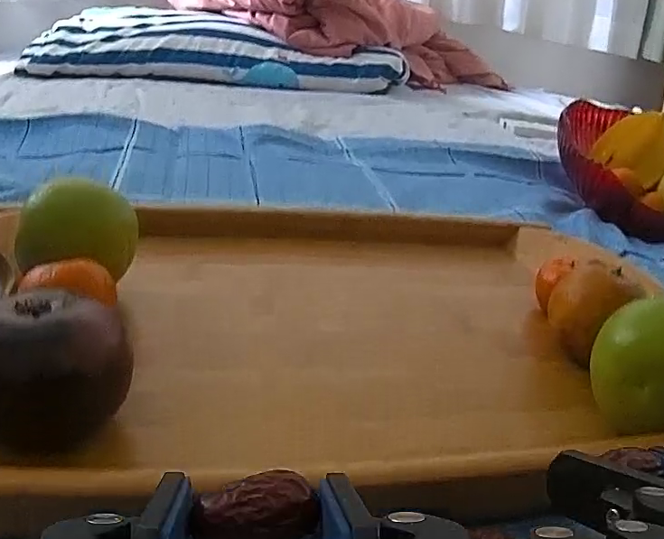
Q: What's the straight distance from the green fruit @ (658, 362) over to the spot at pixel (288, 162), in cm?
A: 42.2 cm
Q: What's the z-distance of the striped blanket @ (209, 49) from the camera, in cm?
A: 114.4 cm
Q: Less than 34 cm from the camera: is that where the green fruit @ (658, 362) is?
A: yes
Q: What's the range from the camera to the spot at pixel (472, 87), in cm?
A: 156.0 cm
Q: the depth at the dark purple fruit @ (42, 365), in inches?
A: 7.6 in
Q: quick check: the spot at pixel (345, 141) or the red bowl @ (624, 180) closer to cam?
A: the red bowl @ (624, 180)
